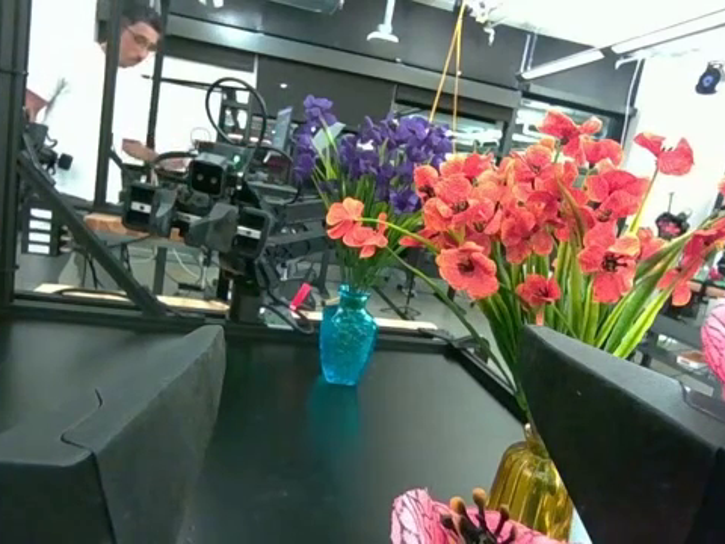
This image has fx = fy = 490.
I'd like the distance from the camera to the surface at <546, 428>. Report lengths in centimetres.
9.8 centimetres.
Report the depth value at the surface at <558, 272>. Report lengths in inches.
11.3 inches.
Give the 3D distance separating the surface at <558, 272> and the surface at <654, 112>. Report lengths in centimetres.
519.4 centimetres.
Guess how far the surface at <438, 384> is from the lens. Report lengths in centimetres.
72.9 centimetres.
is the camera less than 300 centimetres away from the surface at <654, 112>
Nope.
